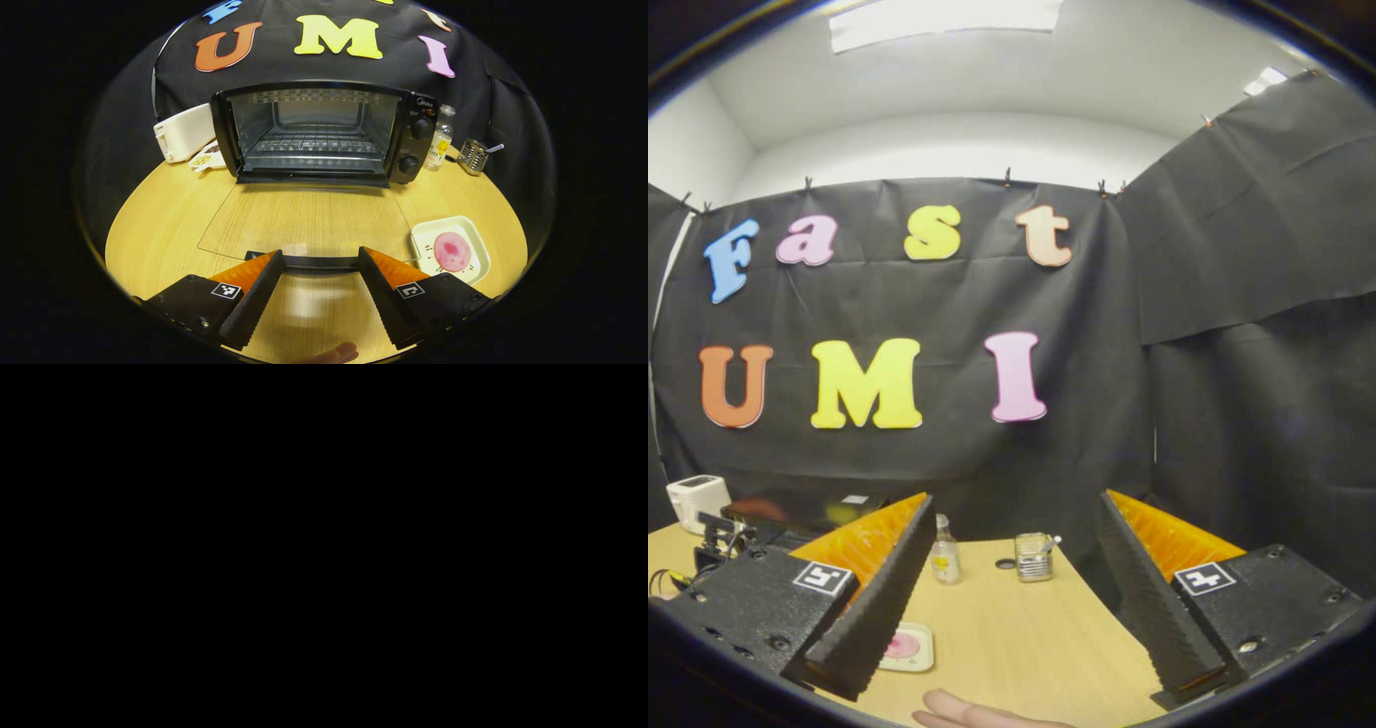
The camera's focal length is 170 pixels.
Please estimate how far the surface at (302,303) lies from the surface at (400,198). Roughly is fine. approximately 24 cm
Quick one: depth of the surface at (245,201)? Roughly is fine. approximately 25 cm
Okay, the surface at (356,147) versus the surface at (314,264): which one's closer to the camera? the surface at (314,264)
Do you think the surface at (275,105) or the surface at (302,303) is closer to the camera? the surface at (302,303)
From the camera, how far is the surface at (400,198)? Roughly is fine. approximately 26 cm
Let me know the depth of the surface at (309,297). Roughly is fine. approximately 13 cm
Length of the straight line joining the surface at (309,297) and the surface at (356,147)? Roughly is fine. approximately 28 cm
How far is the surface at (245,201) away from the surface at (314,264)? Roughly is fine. approximately 17 cm
